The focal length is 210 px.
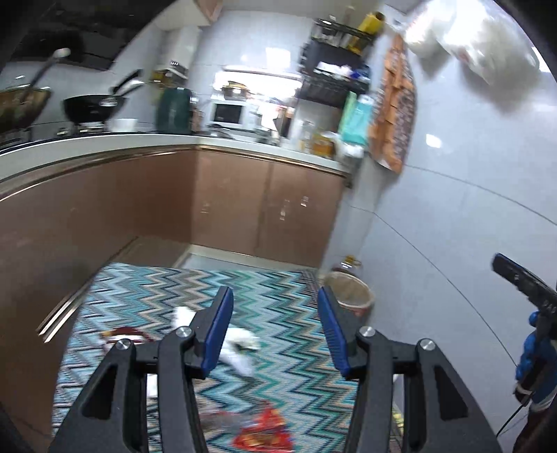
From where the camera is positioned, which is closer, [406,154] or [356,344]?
[356,344]

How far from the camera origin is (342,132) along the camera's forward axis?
0.971 metres

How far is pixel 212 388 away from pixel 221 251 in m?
1.195

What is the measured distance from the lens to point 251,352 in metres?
0.355

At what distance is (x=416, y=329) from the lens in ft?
1.871

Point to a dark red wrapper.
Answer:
[125, 334]

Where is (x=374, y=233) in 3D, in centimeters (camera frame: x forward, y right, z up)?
(105.5, 52.8, 0.6)

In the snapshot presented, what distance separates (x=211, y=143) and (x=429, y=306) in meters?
1.320

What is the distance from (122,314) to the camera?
1.103ft

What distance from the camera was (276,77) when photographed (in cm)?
151.9

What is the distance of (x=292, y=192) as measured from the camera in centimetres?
125.8

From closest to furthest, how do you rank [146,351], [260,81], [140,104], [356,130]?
[146,351] → [356,130] → [140,104] → [260,81]

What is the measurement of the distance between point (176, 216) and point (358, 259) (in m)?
1.054

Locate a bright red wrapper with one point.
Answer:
(264,430)

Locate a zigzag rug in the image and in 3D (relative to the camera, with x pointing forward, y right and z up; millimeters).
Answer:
(296, 379), at (314, 37, -257)

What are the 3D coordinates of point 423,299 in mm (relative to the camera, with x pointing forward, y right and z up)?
(583, 512, -226)

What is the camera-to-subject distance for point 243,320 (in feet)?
1.394

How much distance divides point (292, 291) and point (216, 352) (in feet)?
1.599

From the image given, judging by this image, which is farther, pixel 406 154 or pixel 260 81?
pixel 260 81

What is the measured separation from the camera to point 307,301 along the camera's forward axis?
0.525 m
